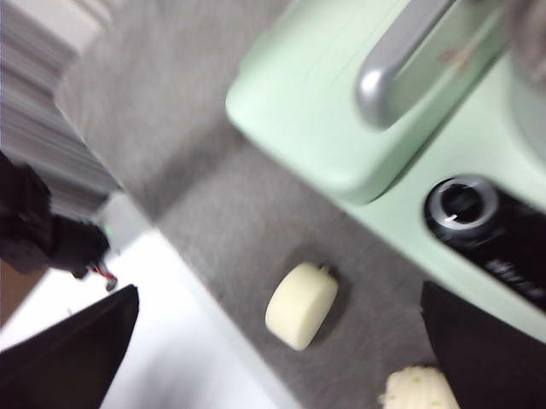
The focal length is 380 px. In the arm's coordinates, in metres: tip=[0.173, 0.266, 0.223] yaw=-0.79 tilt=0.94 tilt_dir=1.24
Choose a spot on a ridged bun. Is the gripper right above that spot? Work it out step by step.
Ridged bun: at (418, 391)
Where the gripper would land: (420, 346)
Gap right in the picture ~ 0.000 m
Gap up in the picture ~ -0.028 m
Picture right, in the arm's axes = (cos(yaw), sin(yaw)) = (cos(-0.79), sin(-0.79)) = (0.704, -0.710)
Picture up, in the arm's axes = (-sin(yaw), cos(yaw)) = (0.710, 0.704)
Move = gap right * picture right + gap up * picture up = 0.000 * (0.704, -0.710) + (-0.028) * (0.710, 0.704) = (-0.020, -0.020) m
Target = tip + move = (0.173, 0.266) + (-0.020, -0.020) = (0.153, 0.246) m
Distance to move = sqrt((-0.020)**2 + (-0.020)**2) = 0.028 m
Lined up (within 0.02 m)? 0.028 >= 0.02, so no
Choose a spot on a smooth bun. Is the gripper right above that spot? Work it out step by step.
Smooth bun: at (300, 305)
Where the gripper would land: (420, 346)
Gap right in the picture ~ -0.074 m
Gap up in the picture ~ 0.028 m
Picture right, in the arm's axes = (cos(yaw), sin(yaw)) = (cos(-0.79), sin(-0.79)) = (0.704, -0.710)
Picture up, in the arm's axes = (-sin(yaw), cos(yaw)) = (0.710, 0.704)
Move = gap right * picture right + gap up * picture up = -0.074 * (0.704, -0.710) + 0.028 * (0.710, 0.704) = (-0.032, 0.072) m
Target = tip + move = (0.173, 0.266) + (-0.032, 0.072) = (0.141, 0.338) m
Distance to move = sqrt((-0.032)**2 + 0.072**2) = 0.079 m
Lined up (within 0.02 m)? 0.079 >= 0.02, so no
